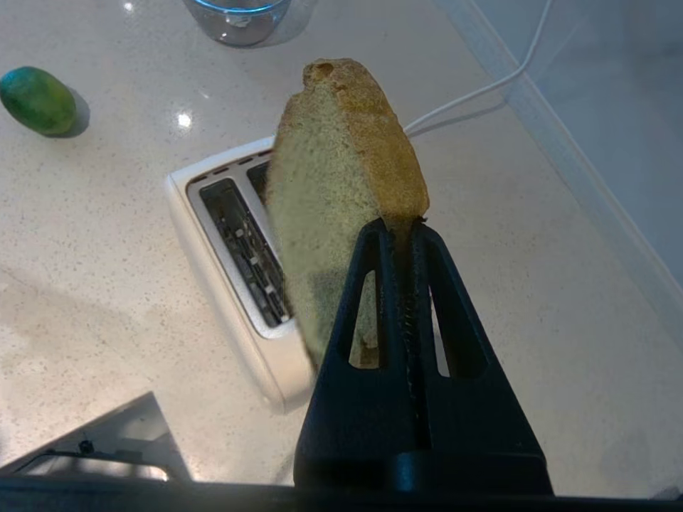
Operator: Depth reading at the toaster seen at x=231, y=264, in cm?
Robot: 36.5cm
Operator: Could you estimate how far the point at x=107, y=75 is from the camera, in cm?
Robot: 58.1cm
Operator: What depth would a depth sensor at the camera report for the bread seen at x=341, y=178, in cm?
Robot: 11.9cm
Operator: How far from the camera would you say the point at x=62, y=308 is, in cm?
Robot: 48.3cm
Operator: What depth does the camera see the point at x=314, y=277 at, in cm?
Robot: 16.1cm
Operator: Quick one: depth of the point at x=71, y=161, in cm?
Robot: 53.7cm
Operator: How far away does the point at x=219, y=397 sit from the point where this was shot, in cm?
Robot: 48.1cm
